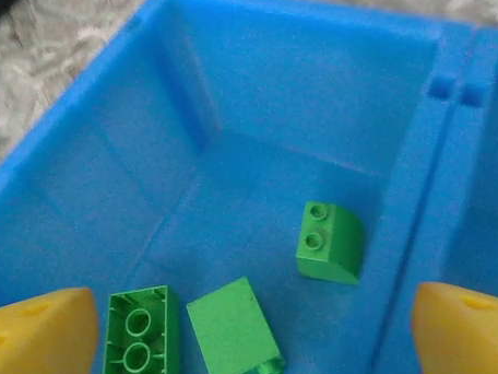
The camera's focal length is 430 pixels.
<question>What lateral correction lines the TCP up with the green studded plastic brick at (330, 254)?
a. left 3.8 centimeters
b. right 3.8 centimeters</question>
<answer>b.</answer>
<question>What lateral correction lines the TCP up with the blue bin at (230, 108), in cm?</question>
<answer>left 1.3 centimeters</answer>
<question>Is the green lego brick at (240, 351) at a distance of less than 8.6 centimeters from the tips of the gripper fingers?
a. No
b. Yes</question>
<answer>a.</answer>
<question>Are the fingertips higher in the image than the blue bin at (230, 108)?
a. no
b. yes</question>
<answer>a.</answer>
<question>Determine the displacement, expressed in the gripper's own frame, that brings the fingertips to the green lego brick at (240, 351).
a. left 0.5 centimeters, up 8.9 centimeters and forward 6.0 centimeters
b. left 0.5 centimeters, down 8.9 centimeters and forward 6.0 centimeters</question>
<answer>b.</answer>
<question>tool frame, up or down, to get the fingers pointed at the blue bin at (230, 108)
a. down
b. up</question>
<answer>a.</answer>
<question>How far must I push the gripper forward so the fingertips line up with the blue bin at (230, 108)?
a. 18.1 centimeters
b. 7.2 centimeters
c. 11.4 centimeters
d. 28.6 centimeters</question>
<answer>a.</answer>
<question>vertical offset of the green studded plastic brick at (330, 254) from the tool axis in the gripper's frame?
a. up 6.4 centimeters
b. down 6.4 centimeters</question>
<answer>b.</answer>
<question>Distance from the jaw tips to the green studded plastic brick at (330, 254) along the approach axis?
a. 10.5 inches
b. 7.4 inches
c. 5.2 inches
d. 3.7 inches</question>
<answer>d.</answer>
